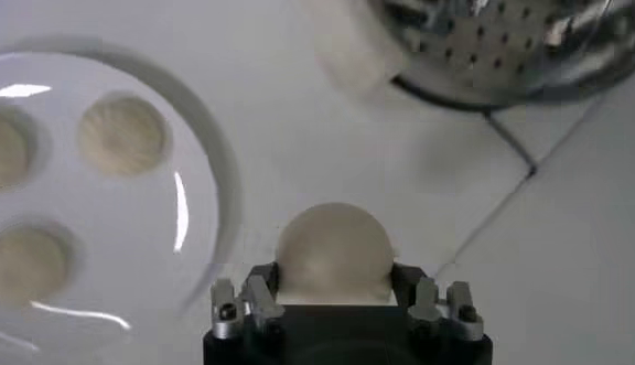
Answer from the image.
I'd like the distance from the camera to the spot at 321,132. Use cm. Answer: 45 centimeters
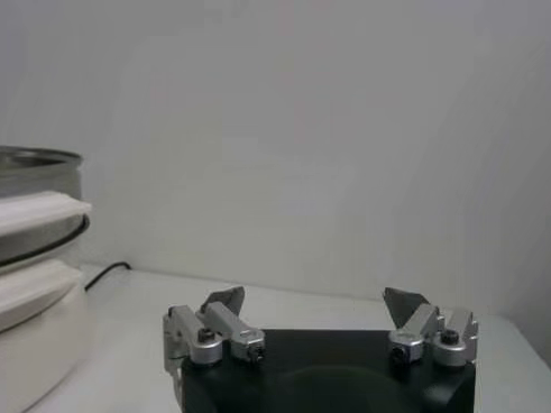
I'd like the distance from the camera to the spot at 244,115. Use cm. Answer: 57 centimeters
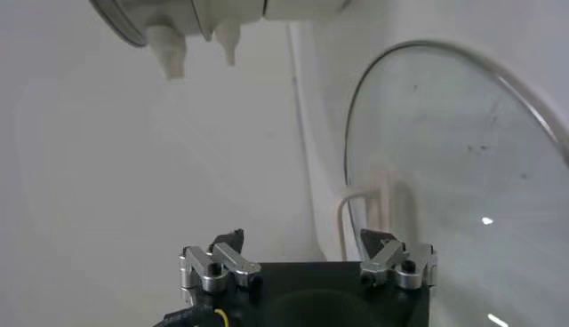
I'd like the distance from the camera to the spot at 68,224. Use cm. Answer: 60 centimeters
